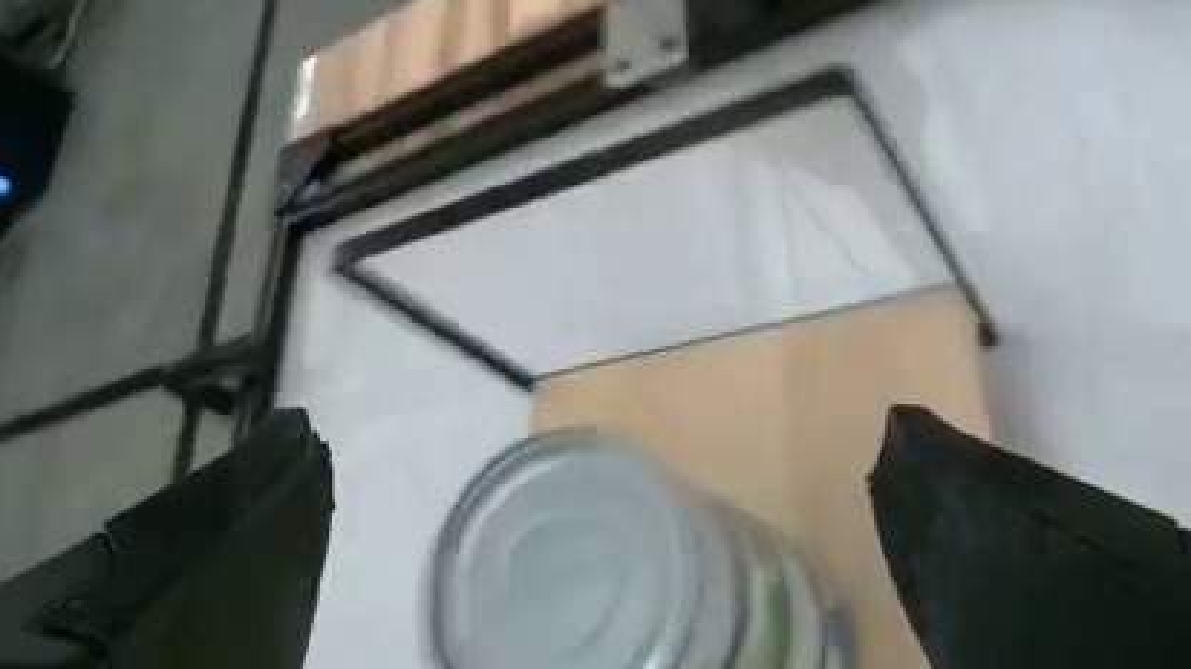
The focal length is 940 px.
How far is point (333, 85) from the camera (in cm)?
74.5
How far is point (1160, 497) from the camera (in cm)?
31.3
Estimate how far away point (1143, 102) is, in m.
0.370
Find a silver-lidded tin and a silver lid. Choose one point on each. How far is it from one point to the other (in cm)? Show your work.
Silver-lidded tin: at (624, 615), depth: about 24.5 cm
Silver lid: at (566, 572), depth: about 26.2 cm
Offset across the image: about 1.6 cm
Depth offset = 26.2 - 24.5 = 1.7 cm
Total distance = sqrt(offset across the image^2 + depth offset^2) = sqrt(1.6^2 + 1.7^2) = 2.3 cm
